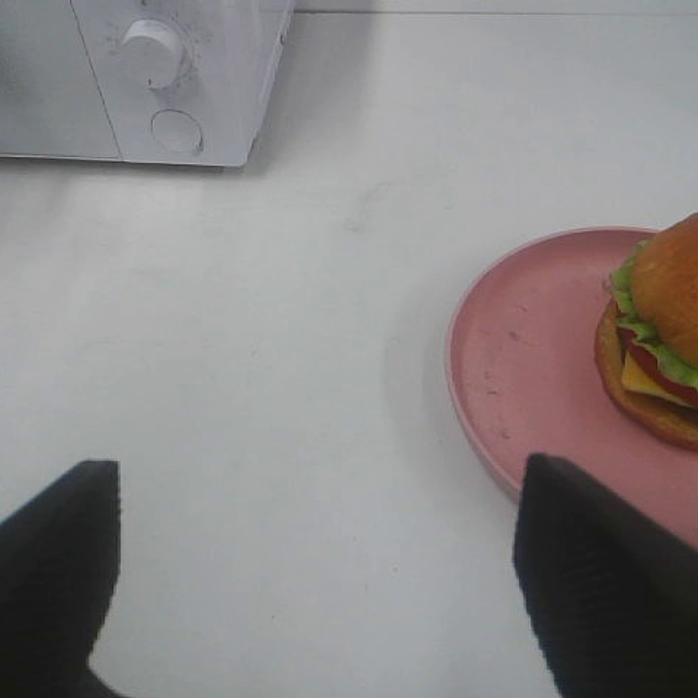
* **end effector lateral offset to the round pink plate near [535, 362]:** Right by 0.130 meters
